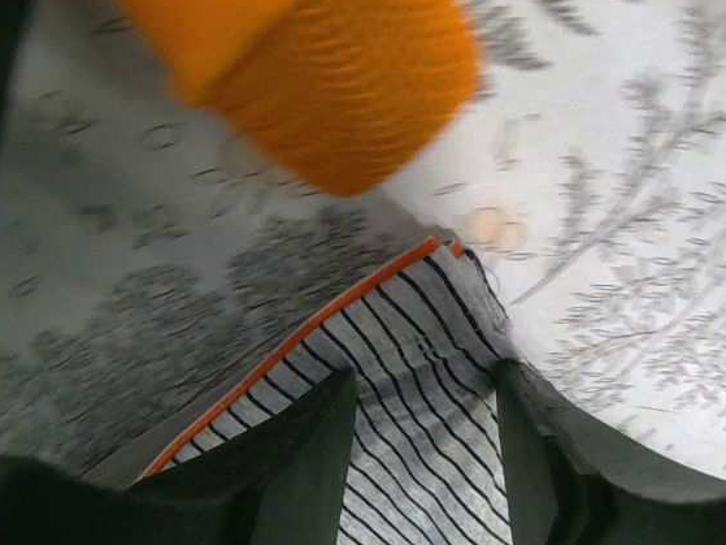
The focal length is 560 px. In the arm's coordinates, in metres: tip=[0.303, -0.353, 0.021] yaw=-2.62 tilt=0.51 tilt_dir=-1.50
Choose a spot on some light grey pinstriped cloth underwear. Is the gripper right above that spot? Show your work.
Light grey pinstriped cloth underwear: at (412, 329)
Going straight down, the gripper lands at: (420, 357)
Gap right in the picture ≈ -0.002 m
Gap up in the picture ≈ 0.009 m
Picture right, in the arm's axes = (cos(yaw), sin(yaw)) = (cos(-2.62), sin(-2.62)) = (-0.867, -0.498)
Picture up, in the arm's axes = (-sin(yaw), cos(yaw)) = (0.498, -0.867)
Move = gap right × picture right + gap up × picture up = -0.002 × (-0.867, -0.498) + 0.009 × (0.498, -0.867) = (0.006, -0.007) m
Goal = tip + move = (0.303, -0.353) + (0.006, -0.007) = (0.309, -0.360) m
Length of the move = √(0.006² + (-0.007)²) = 0.009 m
Lined up (within 0.02 m)? 0.009 < 0.02, so yes
